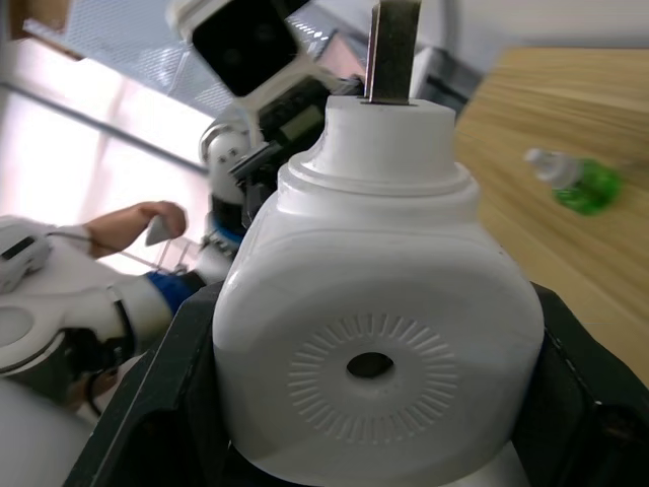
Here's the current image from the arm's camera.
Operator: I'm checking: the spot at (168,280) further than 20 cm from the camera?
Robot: yep
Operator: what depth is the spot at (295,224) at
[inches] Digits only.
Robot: 2.6
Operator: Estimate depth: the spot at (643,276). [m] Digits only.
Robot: 0.287
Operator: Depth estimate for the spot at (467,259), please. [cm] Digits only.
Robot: 6.1
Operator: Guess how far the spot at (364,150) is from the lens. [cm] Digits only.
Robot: 6.4
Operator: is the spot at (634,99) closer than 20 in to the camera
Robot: yep
